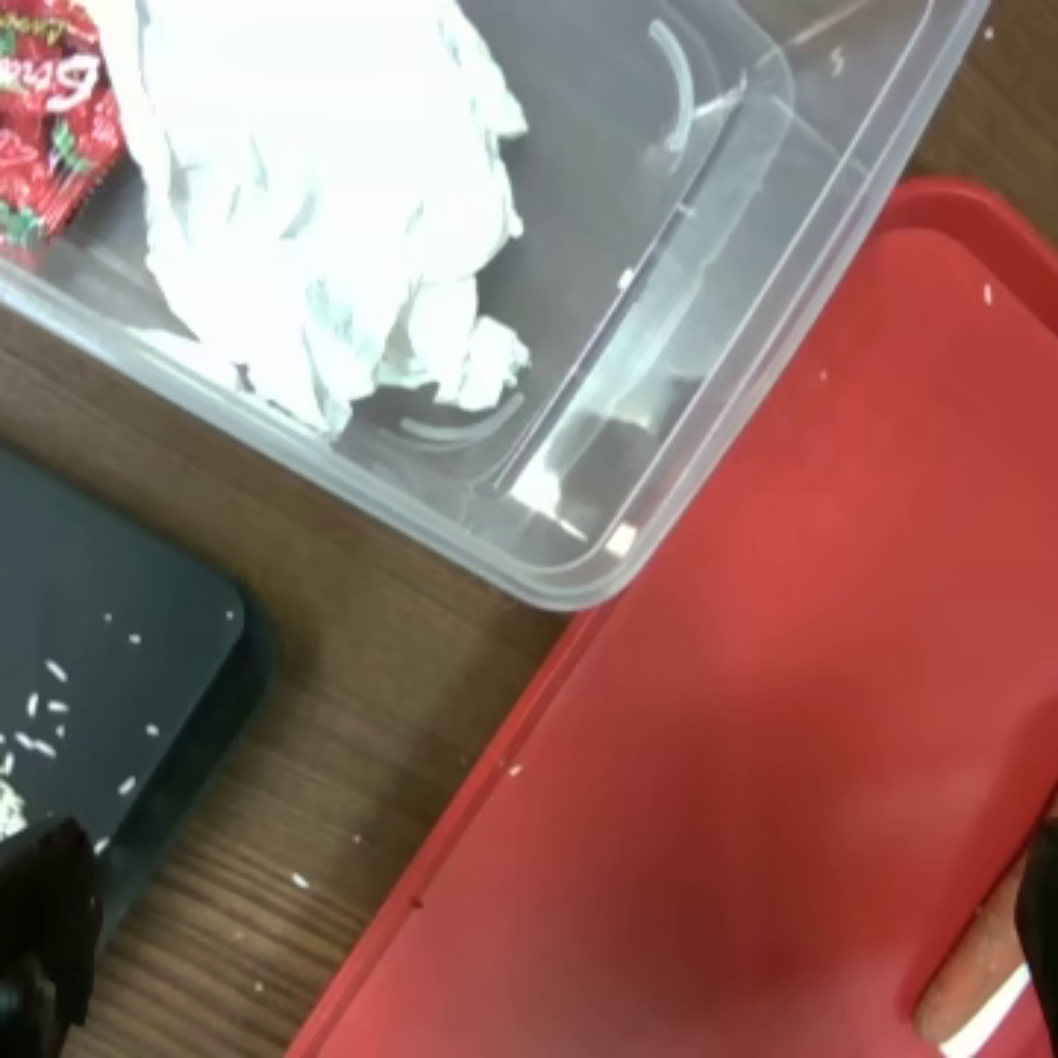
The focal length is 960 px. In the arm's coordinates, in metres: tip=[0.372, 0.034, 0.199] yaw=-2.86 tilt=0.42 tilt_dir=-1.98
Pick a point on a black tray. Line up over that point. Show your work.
Black tray: at (72, 568)
Spot straight below the gripper: (378, 548)
Error right in the picture: about -0.088 m
Error up in the picture: about -0.003 m
Picture right, in the arm's axes = (cos(yaw), sin(yaw)) = (cos(-2.86), sin(-2.86)) = (-0.961, -0.278)
Picture up, in the arm's axes = (-sin(yaw), cos(yaw)) = (0.278, -0.961)
Move = error right * picture right + error up * picture up = -0.088 * (-0.961, -0.278) + (-0.003) * (0.278, -0.961) = (0.084, 0.027) m
Goal = tip + move = (0.372, 0.034) + (0.084, 0.027) = (0.456, 0.061) m
Length of the move = sqrt(0.084^2 + 0.027^2) = 0.088 m
Lined up already (within 0.02 m)? 0.088 >= 0.02, so no
